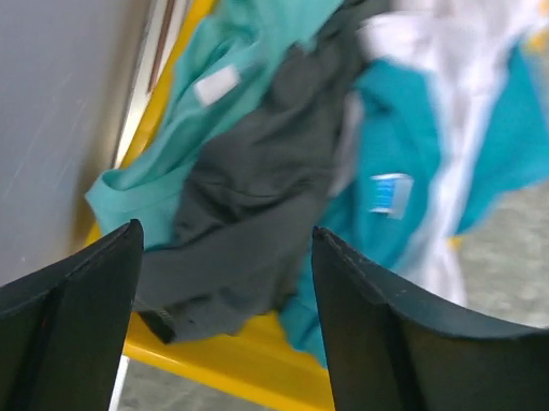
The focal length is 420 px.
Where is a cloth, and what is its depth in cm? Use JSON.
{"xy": [257, 187], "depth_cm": 24.9}
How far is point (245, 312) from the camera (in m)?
0.277
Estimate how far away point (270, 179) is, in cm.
25.2
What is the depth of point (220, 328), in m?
0.272
